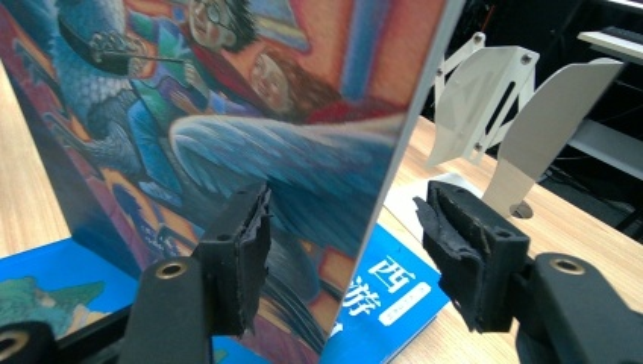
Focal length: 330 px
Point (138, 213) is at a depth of 16 cm.
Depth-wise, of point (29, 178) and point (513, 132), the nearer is point (513, 132).
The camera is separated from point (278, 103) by 10 cm.
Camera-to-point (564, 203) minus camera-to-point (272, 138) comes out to 31 cm.
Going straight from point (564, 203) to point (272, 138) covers 45 cm.
